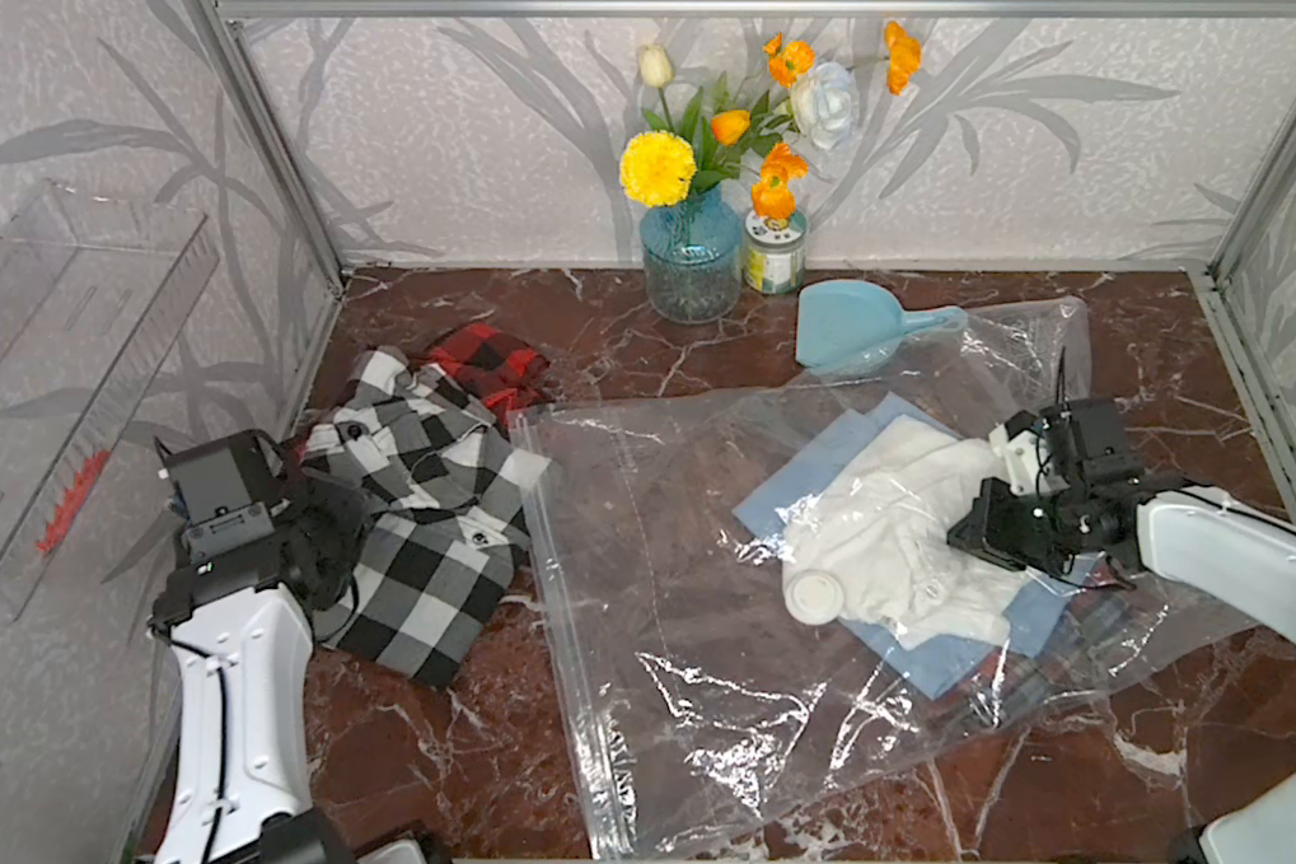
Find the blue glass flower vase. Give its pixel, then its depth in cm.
(695, 274), 110.0 cm
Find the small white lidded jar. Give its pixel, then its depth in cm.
(772, 266), 117.5 cm
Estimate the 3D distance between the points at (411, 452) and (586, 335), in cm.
30.7
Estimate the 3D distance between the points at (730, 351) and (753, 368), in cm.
4.3
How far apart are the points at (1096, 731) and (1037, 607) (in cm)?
11.8
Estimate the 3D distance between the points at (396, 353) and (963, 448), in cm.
59.9
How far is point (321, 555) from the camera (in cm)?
70.5
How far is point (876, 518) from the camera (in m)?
0.938
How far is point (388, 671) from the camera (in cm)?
88.2
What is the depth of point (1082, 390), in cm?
103.8
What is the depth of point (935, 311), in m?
1.148
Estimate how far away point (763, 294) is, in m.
1.208
